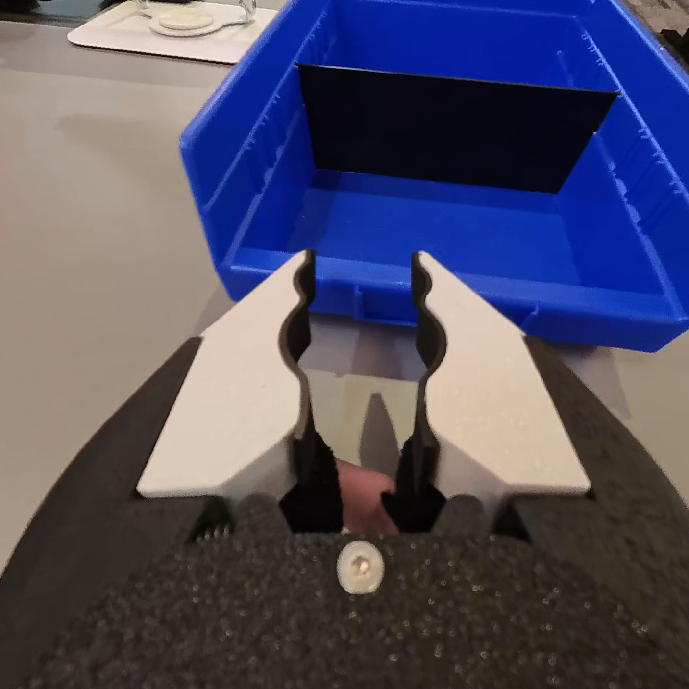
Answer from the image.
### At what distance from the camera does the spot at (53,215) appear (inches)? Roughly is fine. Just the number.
11

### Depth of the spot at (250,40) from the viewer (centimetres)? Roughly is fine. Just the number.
42

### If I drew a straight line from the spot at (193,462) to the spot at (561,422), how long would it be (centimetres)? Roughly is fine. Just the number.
7

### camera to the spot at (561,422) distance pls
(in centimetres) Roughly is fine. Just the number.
7

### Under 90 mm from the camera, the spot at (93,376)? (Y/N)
N.

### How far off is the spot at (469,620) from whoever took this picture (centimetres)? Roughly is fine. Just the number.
5

